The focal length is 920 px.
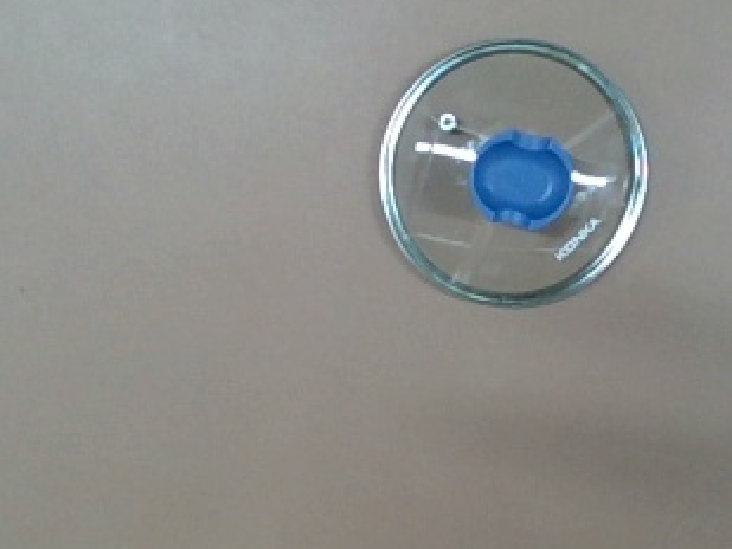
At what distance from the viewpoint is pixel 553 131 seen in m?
0.595

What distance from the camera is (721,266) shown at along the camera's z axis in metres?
0.602

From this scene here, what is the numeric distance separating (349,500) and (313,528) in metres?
0.033

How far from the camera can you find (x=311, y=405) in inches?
24.92

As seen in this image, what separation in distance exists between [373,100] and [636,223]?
0.625 feet

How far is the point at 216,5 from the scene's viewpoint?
597mm

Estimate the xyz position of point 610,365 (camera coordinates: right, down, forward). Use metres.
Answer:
(0.167, 0.062, 0.616)

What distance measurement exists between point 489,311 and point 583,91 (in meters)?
0.157

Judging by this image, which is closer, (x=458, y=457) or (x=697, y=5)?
(x=697, y=5)

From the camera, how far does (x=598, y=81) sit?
58.6 centimetres

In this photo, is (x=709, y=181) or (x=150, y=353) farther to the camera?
(x=150, y=353)

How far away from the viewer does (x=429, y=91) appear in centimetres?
59.6

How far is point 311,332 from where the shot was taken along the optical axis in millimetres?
626

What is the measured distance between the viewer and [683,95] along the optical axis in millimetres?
587

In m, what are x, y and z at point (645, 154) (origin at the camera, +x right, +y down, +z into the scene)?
(0.183, -0.078, 0.593)

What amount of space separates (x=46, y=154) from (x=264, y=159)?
14.3 centimetres

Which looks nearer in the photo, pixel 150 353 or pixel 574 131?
pixel 574 131

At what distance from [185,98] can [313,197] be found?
10.4 cm

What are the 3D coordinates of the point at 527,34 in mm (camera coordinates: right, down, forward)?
(103, -153, 588)

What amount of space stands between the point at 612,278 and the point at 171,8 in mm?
335

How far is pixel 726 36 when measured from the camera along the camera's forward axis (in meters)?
0.580
